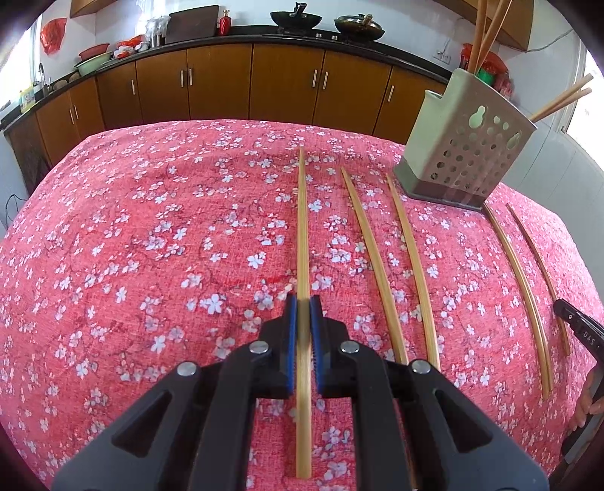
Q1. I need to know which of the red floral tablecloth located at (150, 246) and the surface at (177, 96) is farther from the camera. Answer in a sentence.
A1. The surface at (177, 96) is the farther one.

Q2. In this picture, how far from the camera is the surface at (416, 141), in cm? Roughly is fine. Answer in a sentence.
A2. The camera is 20 centimeters from the surface at (416, 141).

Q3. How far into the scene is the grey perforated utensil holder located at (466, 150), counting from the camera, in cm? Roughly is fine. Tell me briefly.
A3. Estimated at 17 centimeters.

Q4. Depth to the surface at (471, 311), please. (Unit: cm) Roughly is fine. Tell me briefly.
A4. Somewhere near 14 centimeters.

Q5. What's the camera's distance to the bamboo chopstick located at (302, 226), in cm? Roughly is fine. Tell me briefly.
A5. Roughly 16 centimeters.

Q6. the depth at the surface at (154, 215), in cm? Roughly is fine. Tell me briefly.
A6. 16 centimeters, roughly.

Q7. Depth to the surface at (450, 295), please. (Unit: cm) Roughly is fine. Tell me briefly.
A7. 15 centimeters.

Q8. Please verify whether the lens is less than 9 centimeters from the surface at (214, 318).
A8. no

